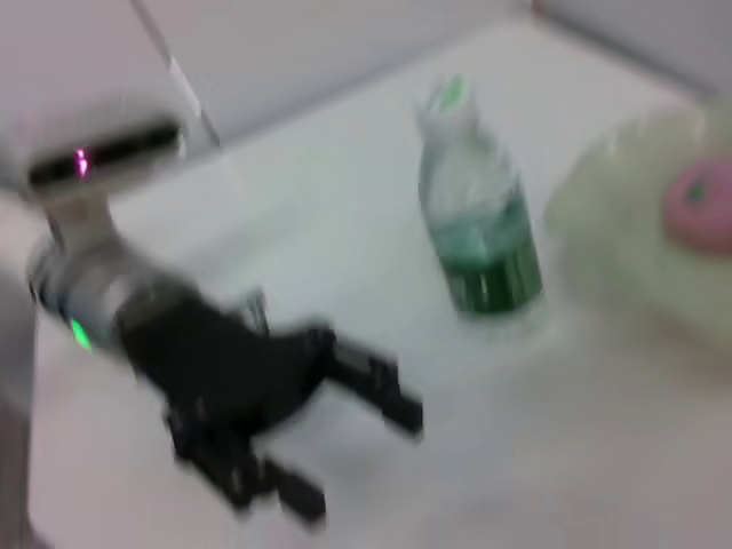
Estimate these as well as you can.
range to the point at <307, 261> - 563 mm
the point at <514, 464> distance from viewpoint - 376 mm
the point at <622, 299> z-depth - 437 mm
